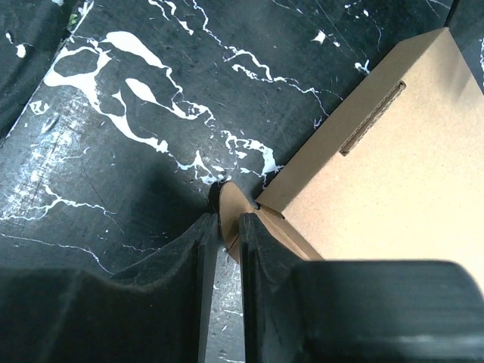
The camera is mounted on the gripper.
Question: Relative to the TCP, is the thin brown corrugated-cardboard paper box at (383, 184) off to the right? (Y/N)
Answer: Y

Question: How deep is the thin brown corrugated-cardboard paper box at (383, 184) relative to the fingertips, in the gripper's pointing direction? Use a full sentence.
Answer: The remaining forward travel before the fingers are even with the thin brown corrugated-cardboard paper box at (383, 184) is 0.010 m.

